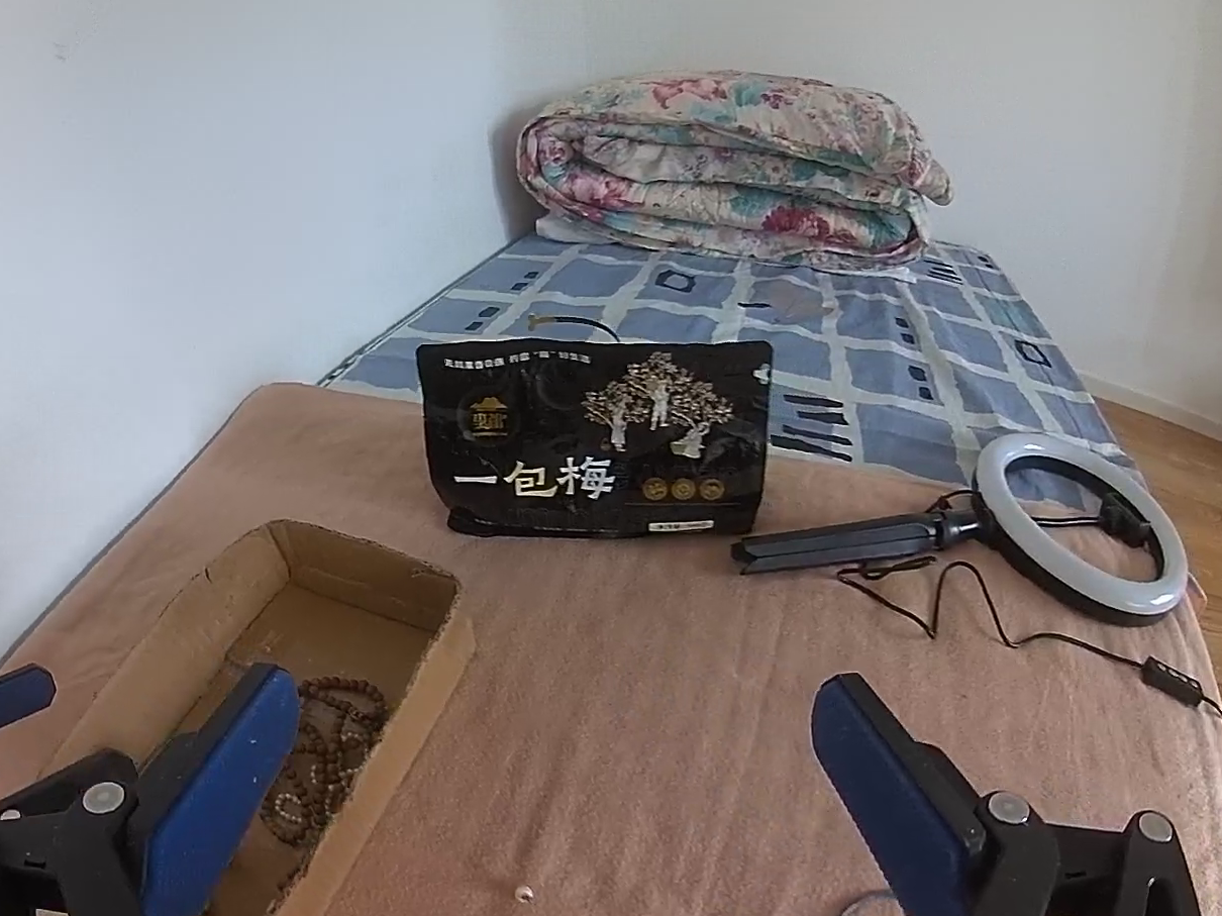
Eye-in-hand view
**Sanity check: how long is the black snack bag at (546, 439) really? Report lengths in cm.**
about 23.2cm

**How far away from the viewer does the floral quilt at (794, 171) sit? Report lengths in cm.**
about 86.4cm

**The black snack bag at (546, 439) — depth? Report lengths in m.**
about 0.424m

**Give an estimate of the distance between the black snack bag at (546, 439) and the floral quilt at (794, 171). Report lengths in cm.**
about 76.5cm

